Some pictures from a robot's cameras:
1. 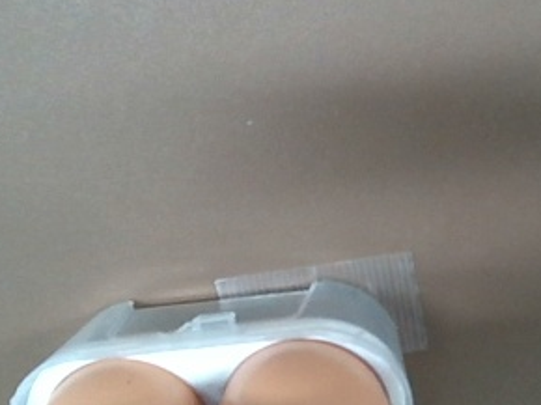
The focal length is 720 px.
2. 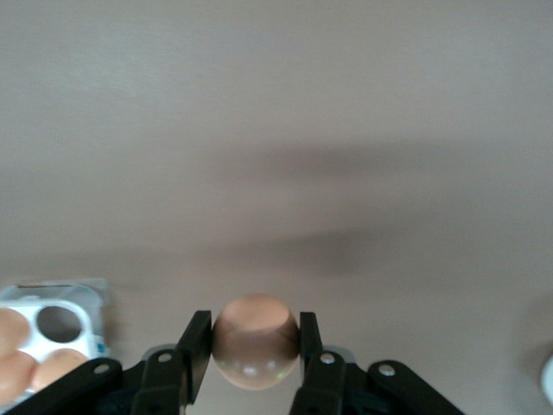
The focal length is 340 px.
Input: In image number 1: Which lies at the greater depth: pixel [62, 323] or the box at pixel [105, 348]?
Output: Pixel [62, 323].
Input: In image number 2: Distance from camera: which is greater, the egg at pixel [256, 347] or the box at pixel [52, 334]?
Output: The box.
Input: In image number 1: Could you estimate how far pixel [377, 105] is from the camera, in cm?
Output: Approx. 19.1 centimetres.
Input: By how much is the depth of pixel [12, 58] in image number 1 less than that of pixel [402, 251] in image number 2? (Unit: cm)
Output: 13.1 centimetres.
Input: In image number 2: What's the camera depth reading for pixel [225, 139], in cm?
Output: Approx. 28.9 centimetres.
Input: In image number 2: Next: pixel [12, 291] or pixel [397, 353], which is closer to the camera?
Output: Pixel [12, 291].
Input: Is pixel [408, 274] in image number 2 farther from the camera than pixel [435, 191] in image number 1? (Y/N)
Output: Y.
